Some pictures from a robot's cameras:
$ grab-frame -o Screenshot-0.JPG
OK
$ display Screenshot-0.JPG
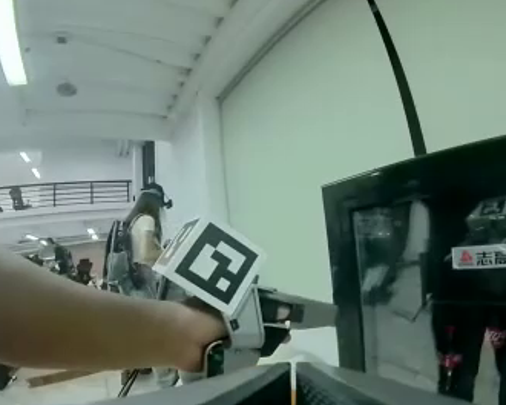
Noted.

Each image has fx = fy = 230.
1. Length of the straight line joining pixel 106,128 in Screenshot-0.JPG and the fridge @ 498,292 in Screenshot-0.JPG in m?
3.40
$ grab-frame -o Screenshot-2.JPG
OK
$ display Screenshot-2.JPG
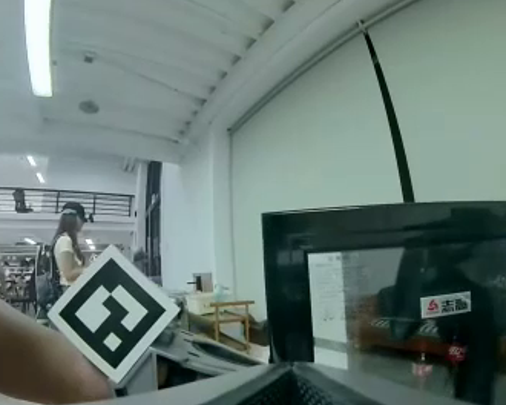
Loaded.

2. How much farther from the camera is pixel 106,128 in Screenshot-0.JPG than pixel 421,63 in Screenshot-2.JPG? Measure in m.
1.65
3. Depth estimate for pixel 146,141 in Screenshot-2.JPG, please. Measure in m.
3.04
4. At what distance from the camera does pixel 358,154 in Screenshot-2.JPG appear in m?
1.30
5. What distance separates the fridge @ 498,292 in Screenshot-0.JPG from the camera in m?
0.12
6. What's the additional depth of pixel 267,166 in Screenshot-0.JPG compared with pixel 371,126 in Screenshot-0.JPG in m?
0.69
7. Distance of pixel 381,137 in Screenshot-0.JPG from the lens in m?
1.01
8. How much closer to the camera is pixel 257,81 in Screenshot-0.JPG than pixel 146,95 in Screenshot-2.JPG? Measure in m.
0.52
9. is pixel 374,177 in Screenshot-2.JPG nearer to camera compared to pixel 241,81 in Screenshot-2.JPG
Yes.
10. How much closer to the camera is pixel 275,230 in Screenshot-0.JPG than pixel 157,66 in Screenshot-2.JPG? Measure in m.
0.42
